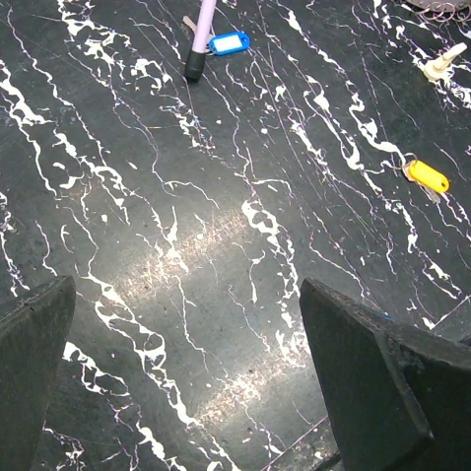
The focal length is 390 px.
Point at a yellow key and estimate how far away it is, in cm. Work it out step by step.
Position in the image: (428, 175)
Endpoints: (404, 164), (448, 188)
Apparent size = sqrt((448 - 404)^2 + (188 - 164)^2) = 50 px
Real size: about 5.4 cm
Depth = focal length * real size / apparent size = 390 * 5.4 / 50 = 42.1 cm
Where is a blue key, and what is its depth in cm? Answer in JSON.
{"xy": [228, 42], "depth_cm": 42.5}
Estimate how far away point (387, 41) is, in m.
0.461
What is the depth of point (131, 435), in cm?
31.4
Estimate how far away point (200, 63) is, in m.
0.395
